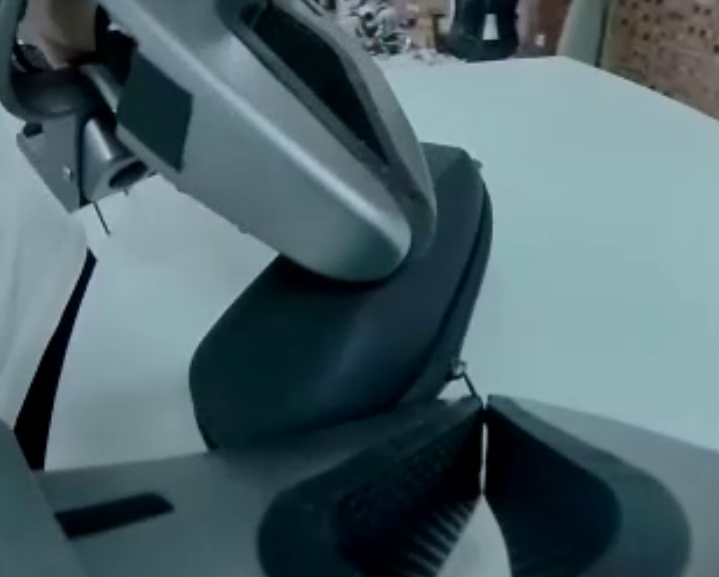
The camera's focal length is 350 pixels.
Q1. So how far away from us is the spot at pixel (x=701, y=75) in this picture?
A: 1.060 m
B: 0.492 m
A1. A

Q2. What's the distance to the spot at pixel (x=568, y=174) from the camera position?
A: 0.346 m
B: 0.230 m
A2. B

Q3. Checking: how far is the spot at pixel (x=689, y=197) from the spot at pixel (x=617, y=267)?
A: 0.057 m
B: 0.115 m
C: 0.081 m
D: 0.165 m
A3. B

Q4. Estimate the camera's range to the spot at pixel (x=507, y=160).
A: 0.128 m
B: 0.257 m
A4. B

